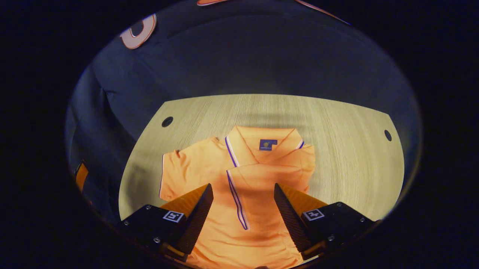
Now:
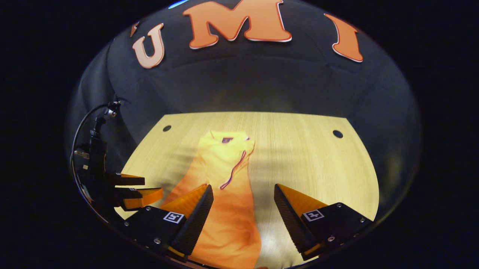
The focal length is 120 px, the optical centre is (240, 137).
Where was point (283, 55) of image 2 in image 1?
out of view
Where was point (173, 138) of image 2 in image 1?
[177, 134]
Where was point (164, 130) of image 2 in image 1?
[163, 124]
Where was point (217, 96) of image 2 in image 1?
[242, 72]
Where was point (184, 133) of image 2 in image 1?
[193, 126]
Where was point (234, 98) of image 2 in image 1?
[269, 75]
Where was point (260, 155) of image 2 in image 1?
[319, 169]
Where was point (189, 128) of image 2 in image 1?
[201, 120]
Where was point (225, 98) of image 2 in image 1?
[254, 74]
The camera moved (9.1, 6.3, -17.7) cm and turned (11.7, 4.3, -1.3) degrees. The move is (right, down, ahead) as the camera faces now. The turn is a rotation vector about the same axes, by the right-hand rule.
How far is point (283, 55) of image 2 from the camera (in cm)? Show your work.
Same point in image 1: out of view, so can't triangulate
Depth ~ 30.1 cm
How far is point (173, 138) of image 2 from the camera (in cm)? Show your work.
Same point in image 1: (177, 134)
Lens distortion: too large to triangulate
Depth ~ 50.3 cm
